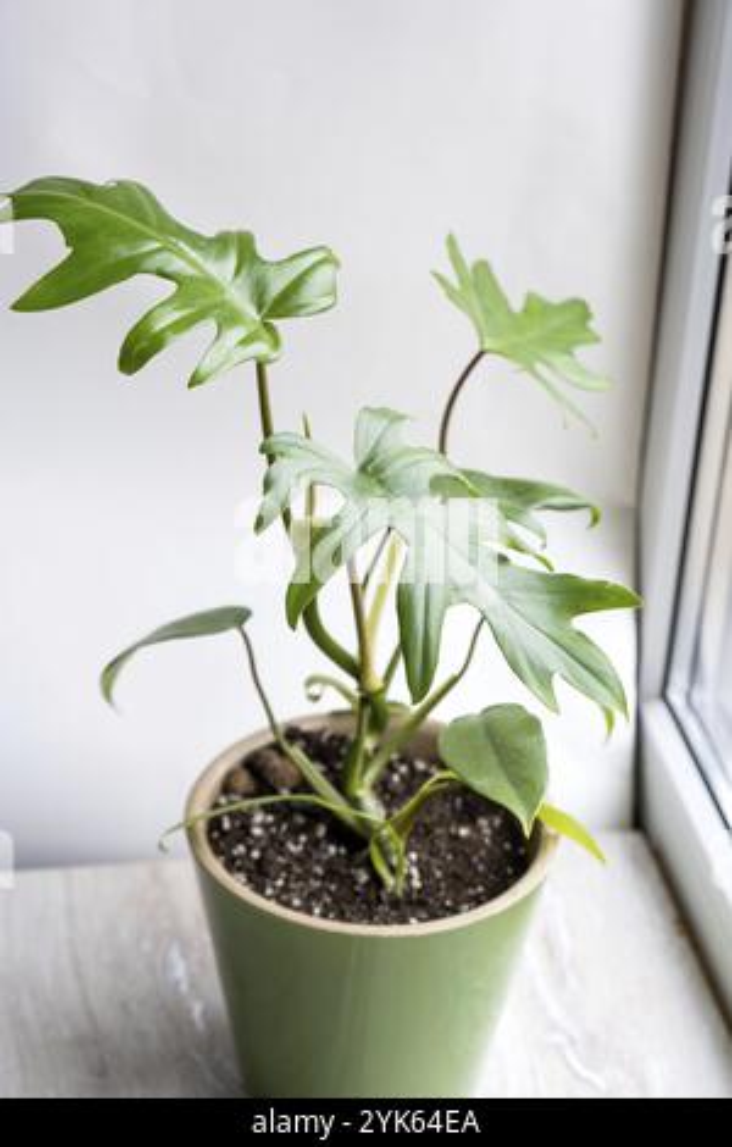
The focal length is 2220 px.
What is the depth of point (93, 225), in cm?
79.8
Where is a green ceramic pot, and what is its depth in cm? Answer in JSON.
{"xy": [359, 979], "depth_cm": 87.2}
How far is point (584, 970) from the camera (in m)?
1.023
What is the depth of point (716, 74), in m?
0.927
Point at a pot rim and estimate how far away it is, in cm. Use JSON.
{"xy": [303, 918], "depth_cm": 86.5}
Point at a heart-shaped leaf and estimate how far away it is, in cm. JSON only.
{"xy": [174, 635], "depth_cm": 88.8}
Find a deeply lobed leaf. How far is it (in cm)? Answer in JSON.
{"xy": [445, 557], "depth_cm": 76.9}
